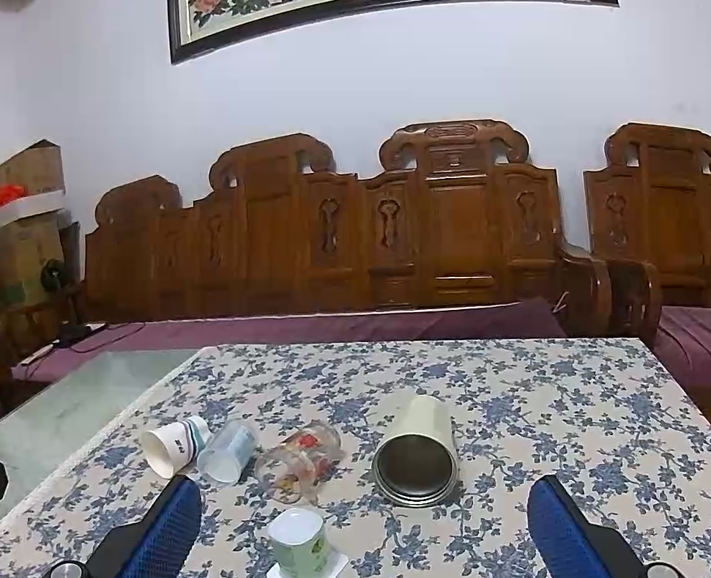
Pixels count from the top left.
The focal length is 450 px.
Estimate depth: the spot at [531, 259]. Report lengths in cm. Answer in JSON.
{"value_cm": 146}
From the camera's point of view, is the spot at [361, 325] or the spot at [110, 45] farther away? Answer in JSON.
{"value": "spot at [110, 45]"}
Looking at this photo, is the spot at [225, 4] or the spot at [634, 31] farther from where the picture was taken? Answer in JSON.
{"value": "spot at [225, 4]"}
